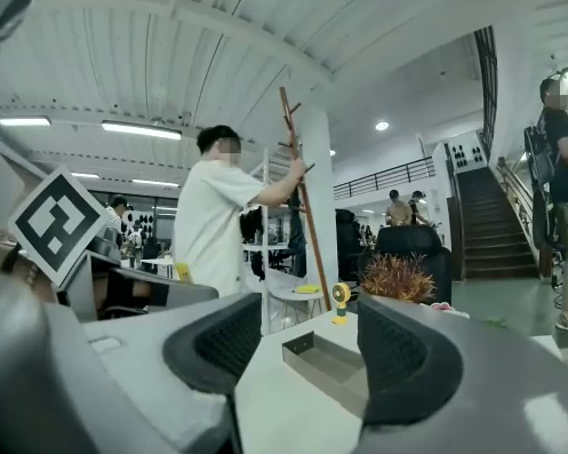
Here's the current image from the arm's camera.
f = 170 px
[request] Estimate the real-world distance between pixel 277,78 and pixel 154,292.
[reply] 2.24 meters
[request] Of the two, pixel 154,292 and pixel 328,193, which one is farther back?
[reply] Pixel 328,193
[request] How much farther from the camera is pixel 277,78 than pixel 393,254?
[reply] 0.81 meters
[request] What's the extra depth of pixel 361,124 beyond pixel 353,239?
[reply] 3.47 meters
[request] How far do you reckon pixel 328,193 is from pixel 353,239?
[reply] 0.67 meters
[request] Work out how far pixel 433,101 is from the camera's viewpoint.
[reply] 3.61 meters
[request] How far is it from pixel 393,254 over to pixel 361,124?
[reply] 6.60 meters
